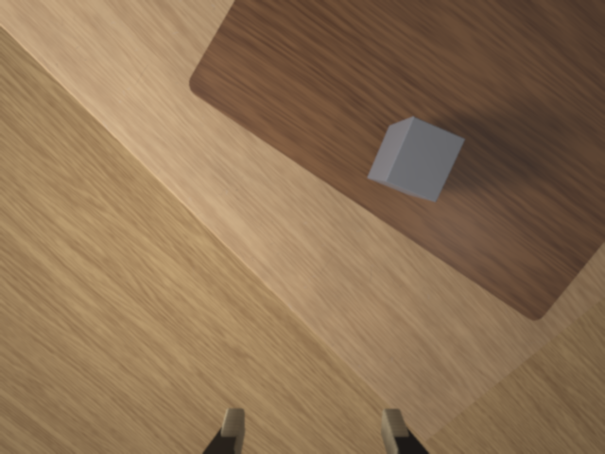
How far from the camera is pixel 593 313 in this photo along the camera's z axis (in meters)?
1.399

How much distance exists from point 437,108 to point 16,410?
1.879m

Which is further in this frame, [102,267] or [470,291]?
[102,267]

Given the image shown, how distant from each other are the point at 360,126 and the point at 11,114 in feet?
4.610

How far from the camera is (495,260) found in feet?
1.169

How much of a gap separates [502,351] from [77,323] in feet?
4.843

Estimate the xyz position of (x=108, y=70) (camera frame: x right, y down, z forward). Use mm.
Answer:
(-176, -142, 314)

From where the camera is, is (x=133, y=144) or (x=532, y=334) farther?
(x=532, y=334)

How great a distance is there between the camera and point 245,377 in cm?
140.6

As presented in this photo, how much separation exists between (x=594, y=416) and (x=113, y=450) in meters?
2.044

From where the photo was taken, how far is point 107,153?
123.3 cm

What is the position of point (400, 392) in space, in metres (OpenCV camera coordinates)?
(0.108, 0.183, 0.382)

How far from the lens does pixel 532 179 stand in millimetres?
342

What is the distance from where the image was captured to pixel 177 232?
1291 millimetres

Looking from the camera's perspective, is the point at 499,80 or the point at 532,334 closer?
the point at 499,80

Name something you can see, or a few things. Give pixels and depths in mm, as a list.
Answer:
- block (416, 158): 268 mm

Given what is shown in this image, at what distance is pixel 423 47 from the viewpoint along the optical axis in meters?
0.317

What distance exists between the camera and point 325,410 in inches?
56.81
